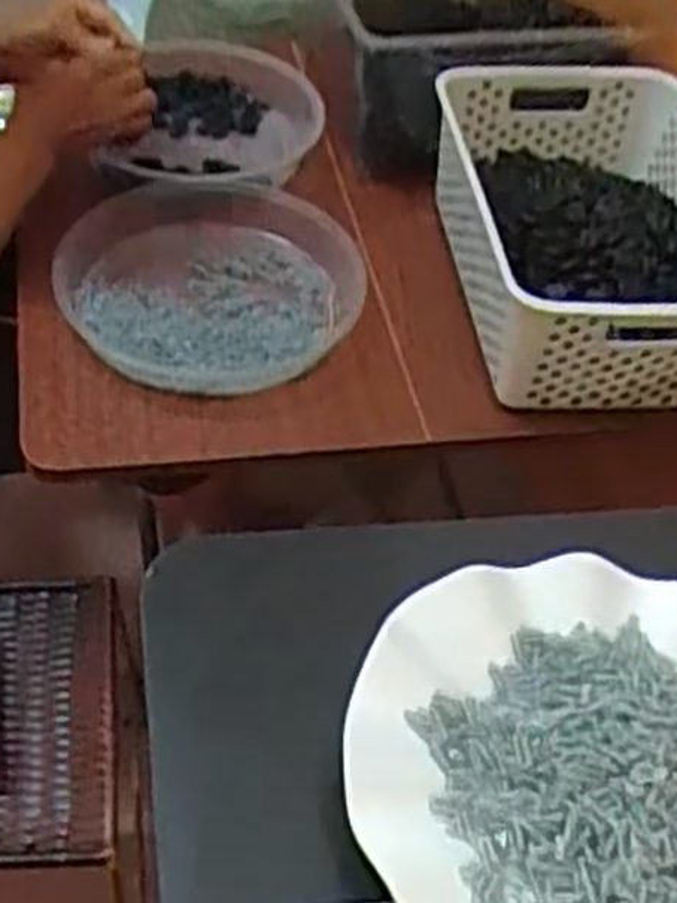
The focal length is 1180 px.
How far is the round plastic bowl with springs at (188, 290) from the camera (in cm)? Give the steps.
Opposite edges: (52, 290), (365, 290)
Physical size ~ 24.1 cm
Size in the image = 365 - 52 = 313 px
Depth = focal length * physical size / size in the image = 1180 * 24.1 / 313 = 90.9 cm
